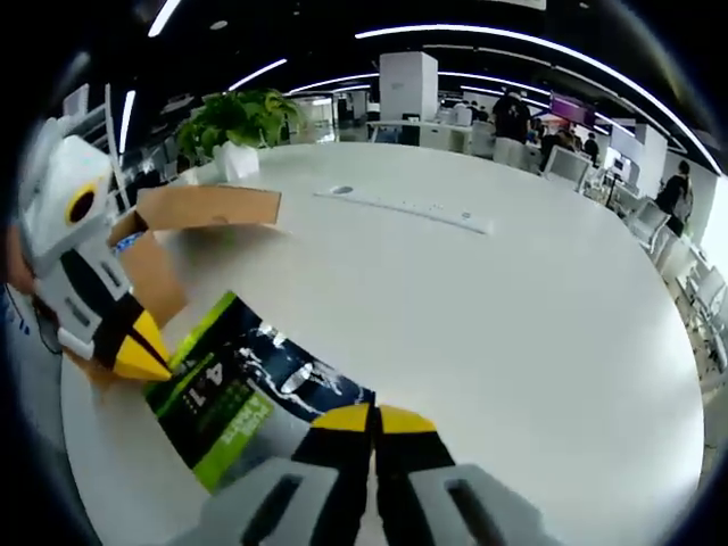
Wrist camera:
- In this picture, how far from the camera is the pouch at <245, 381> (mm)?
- 134mm
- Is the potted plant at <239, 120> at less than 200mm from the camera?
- no
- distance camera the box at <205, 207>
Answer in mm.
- 179mm
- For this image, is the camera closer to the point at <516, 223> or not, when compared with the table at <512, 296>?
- no
